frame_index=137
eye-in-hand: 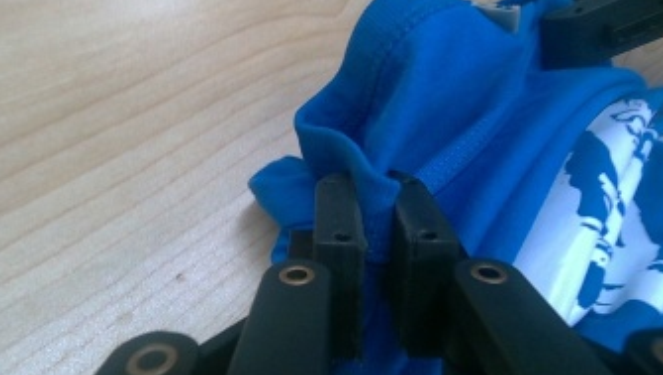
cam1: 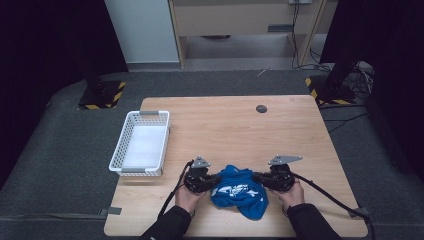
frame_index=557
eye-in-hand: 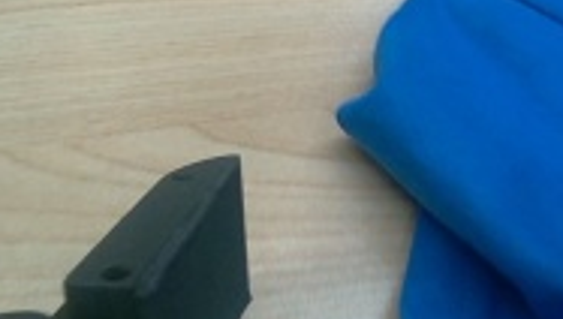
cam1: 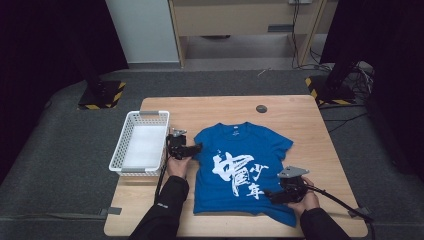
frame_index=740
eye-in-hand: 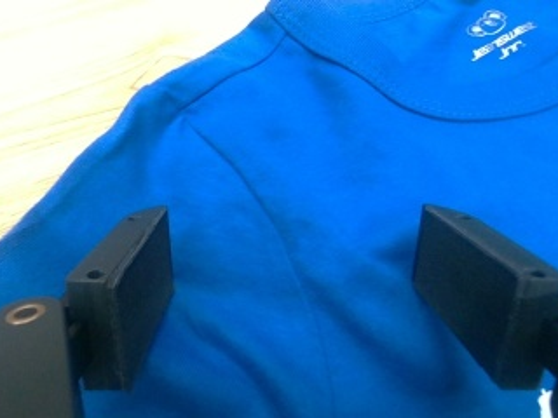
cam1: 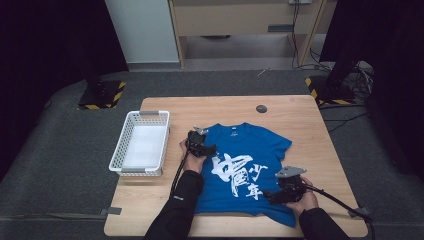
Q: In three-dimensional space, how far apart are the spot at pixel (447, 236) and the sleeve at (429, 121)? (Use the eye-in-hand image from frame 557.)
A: 2.3 cm
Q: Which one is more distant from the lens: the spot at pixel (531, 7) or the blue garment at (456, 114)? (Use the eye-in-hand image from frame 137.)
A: The spot at pixel (531, 7)
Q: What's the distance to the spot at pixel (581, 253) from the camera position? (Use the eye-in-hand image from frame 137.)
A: 9.5 cm
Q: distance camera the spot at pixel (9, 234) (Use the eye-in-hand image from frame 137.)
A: 11.6 cm
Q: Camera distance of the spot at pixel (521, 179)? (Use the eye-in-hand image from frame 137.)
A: 10.0 cm
